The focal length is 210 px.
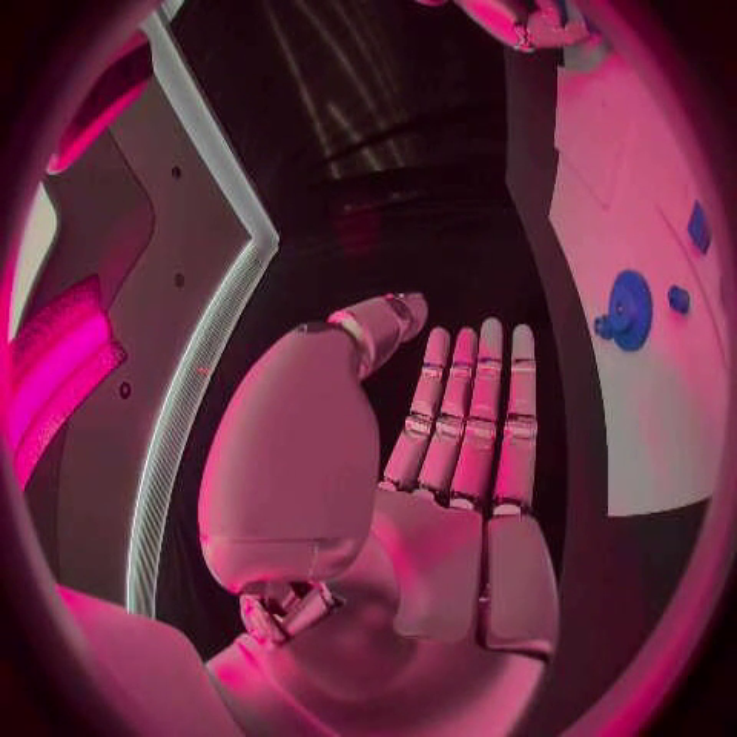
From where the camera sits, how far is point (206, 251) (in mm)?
1153

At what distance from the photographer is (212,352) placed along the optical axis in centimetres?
118.8

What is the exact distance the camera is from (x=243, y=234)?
1.407m

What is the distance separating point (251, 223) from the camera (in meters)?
1.442

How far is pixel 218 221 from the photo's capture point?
47.50 inches

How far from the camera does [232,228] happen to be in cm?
131.6

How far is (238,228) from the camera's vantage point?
4.479 feet

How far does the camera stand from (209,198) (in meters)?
1.097
